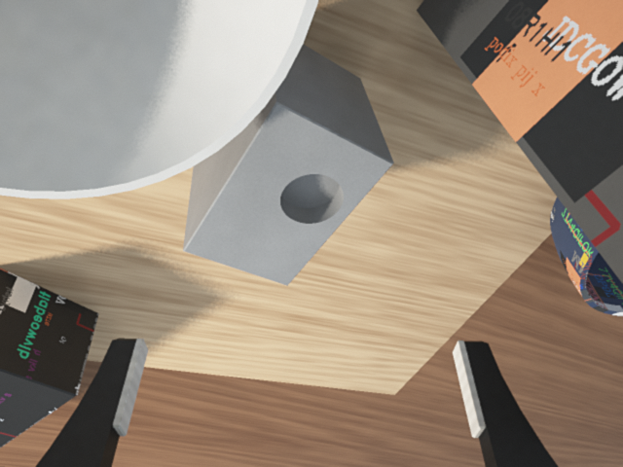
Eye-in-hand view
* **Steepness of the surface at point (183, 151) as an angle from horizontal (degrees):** 79
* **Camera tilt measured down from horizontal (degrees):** 46
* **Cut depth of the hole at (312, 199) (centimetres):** 0.9
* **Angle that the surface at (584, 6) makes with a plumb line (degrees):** 0
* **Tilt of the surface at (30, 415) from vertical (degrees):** 90
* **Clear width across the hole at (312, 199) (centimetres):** 2.3
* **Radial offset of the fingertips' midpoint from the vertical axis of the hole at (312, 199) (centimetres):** 1.0
